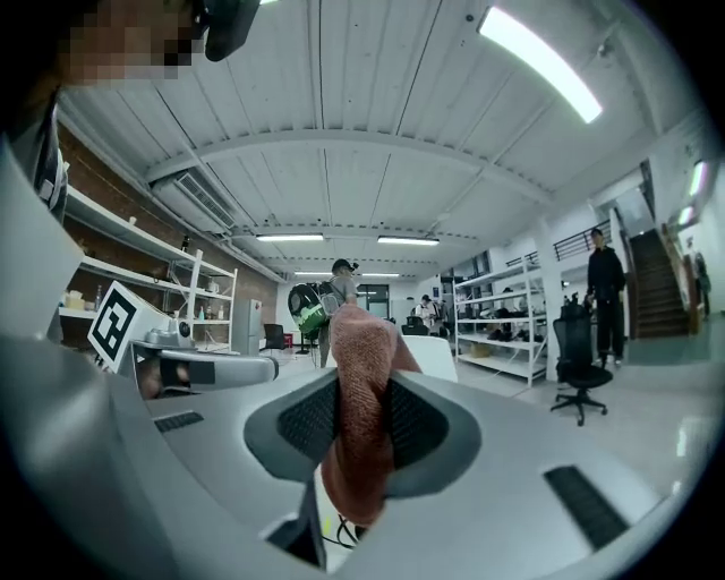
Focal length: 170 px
What depth would a depth sensor at the camera report for point (223, 263) in m? Just the number.
Answer:
3.24
Calculate the distance from point (249, 188) to point (223, 263). (in m) Just the number.
Answer:
2.14
Which is farther away in this picture, point (385, 227) or point (393, 196)?
Answer:
point (385, 227)
Would you say point (316, 167) is behind point (463, 169), depth-wise, from the camera's view?
Answer:
Yes
Tell me which of point (249, 188) and point (493, 359) is more distant from the lens.
Answer:
point (493, 359)
Straight-line distance, point (385, 227) to point (493, 359) in m? Just the number.
Answer:
3.47
